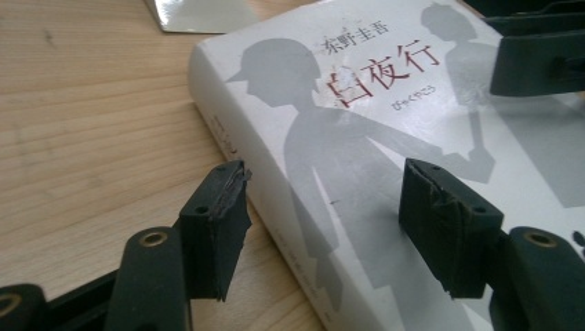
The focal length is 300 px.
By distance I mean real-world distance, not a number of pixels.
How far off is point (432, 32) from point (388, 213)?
11.7 centimetres

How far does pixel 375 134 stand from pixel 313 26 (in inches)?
2.83

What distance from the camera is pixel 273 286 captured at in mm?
126

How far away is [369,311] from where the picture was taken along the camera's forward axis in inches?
3.29

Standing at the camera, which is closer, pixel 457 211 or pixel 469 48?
pixel 457 211

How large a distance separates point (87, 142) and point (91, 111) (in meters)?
0.020

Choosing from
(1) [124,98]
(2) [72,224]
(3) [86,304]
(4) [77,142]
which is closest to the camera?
(3) [86,304]

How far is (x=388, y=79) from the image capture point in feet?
0.446

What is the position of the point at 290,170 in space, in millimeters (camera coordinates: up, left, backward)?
(-2, 1, -100)

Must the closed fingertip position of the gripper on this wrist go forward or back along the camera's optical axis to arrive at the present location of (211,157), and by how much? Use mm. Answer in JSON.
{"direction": "forward", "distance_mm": 39}

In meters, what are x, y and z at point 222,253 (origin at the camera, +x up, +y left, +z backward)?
(-0.022, 0.017, -0.074)

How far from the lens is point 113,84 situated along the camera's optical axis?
0.525ft

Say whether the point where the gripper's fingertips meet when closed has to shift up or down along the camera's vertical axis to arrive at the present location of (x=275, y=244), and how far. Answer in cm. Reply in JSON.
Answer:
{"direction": "down", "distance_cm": 2.9}

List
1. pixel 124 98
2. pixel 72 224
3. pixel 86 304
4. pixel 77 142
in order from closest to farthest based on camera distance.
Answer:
pixel 86 304, pixel 72 224, pixel 77 142, pixel 124 98

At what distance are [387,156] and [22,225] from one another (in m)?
0.135

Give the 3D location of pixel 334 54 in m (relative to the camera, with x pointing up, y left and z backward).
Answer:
(0.053, -0.020, -0.142)

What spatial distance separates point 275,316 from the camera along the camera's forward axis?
11.9 cm

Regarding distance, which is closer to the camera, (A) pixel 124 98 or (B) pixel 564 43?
(B) pixel 564 43

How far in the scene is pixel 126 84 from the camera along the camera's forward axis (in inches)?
6.41

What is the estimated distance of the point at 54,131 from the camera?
0.436 ft

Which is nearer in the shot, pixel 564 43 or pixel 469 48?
pixel 564 43

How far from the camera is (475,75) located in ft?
0.477

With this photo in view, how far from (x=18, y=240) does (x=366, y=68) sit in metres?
0.153

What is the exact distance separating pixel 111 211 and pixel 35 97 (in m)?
0.072

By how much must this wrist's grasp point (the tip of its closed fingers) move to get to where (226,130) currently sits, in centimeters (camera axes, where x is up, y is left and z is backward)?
(2.2, 3.7, -1.3)

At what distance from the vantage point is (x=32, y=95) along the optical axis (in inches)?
5.51

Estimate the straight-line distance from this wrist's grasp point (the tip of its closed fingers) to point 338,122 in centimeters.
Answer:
2.6
